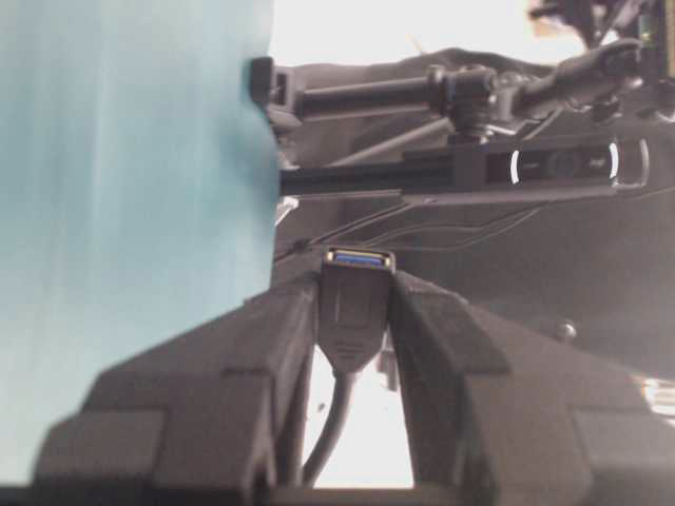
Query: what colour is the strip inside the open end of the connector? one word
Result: blue
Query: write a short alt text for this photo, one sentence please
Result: a dark gripper holds a cable connector up close, with a webcam-like device and a pale teal surface behind it.
Query: Camera distance of the surface at (187,166) in inches?
Result: 17.3 inches.
Query: How distant is the point seen at (358,275) from the surface at (187,166) in inches?
Result: 12.0 inches.
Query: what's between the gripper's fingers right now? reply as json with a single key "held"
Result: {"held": "cable connector"}
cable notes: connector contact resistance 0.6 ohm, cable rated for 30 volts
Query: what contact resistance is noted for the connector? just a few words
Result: 0.6 ohm
Query: Can you tell how far the point seen at (358,275) is from the camera in inches?
Result: 6.1 inches.
Query: What distance is there between the surface at (134,484) and the surface at (424,100) in inches?
Result: 19.1 inches.
